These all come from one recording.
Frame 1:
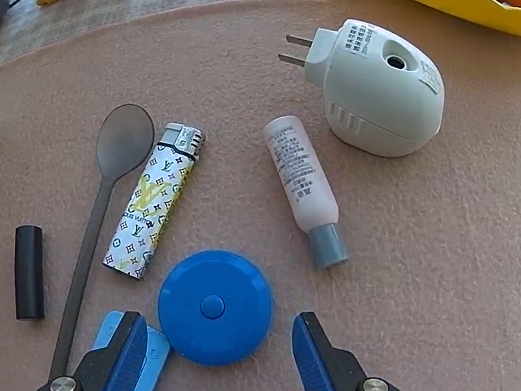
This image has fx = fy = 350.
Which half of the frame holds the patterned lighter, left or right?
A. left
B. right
A. left
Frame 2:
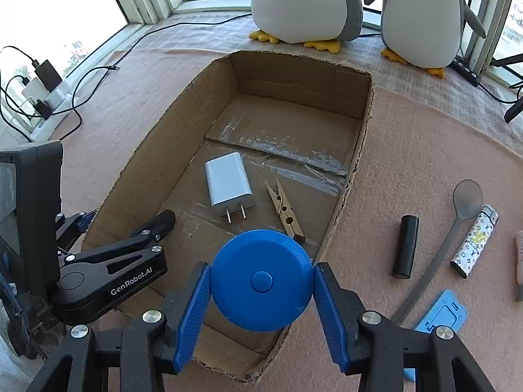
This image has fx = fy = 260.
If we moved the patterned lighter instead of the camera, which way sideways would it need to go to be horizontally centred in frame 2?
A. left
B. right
A. left
